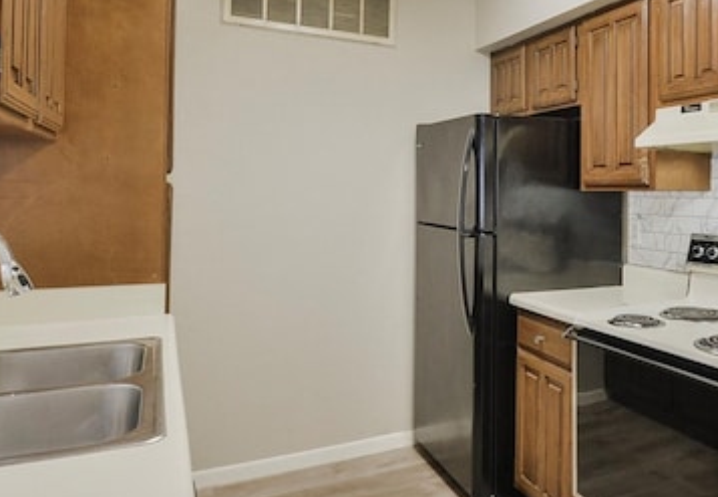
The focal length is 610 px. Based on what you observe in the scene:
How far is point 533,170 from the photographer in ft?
8.63

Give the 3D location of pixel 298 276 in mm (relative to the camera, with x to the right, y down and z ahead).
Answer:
(-276, 127, 3153)

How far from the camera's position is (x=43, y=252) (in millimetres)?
2237

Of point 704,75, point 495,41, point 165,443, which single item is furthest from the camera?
point 495,41

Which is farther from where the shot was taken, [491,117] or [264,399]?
[264,399]

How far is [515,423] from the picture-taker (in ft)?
8.90

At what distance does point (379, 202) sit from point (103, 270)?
139 cm

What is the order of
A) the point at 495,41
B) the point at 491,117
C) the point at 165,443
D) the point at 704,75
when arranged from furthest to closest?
the point at 495,41 > the point at 491,117 > the point at 704,75 > the point at 165,443

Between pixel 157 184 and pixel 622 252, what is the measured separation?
2.06m

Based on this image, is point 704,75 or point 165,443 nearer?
point 165,443

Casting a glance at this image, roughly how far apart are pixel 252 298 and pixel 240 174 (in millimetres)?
599

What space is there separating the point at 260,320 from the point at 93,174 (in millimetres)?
1139

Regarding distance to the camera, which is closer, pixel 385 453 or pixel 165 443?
pixel 165 443

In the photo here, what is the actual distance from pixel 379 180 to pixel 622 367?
167 centimetres

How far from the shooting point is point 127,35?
223 centimetres

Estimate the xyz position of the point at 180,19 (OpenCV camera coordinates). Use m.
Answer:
(-0.80, -1.05, 2.87)

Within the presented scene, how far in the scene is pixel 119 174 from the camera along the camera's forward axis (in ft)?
7.49

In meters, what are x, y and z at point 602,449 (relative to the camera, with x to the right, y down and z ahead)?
(0.84, 0.69, 2.06)

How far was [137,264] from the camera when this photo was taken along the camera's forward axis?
232 cm

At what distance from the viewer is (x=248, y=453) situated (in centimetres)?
318

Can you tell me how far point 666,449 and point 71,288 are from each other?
199cm

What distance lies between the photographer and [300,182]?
3.11 m

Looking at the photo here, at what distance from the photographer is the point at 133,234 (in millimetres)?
2309
